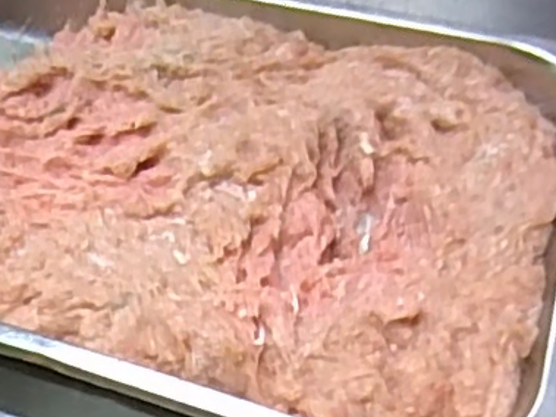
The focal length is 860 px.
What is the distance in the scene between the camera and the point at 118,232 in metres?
0.51

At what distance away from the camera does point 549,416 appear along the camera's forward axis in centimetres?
40.7

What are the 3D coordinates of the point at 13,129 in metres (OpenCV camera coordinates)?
(-0.184, -0.055, 0.591)

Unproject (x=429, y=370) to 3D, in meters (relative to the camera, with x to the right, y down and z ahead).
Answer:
(0.077, 0.083, 0.446)

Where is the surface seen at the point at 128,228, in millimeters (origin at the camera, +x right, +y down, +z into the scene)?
(-91, 12, 516)

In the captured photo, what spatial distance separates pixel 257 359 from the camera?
0.44 m

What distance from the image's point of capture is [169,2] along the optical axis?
64.0 cm

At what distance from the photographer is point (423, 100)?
0.58 m

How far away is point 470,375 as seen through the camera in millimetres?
444

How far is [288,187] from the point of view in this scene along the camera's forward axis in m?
0.54

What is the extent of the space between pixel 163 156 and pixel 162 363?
16.2 centimetres

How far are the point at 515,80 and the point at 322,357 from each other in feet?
0.87

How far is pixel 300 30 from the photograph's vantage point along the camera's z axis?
0.63 meters

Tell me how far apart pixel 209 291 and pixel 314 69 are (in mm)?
202

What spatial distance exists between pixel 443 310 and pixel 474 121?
15.6 centimetres

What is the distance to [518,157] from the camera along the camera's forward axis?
547 millimetres

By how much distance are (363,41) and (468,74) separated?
0.08 metres

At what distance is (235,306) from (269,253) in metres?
0.06
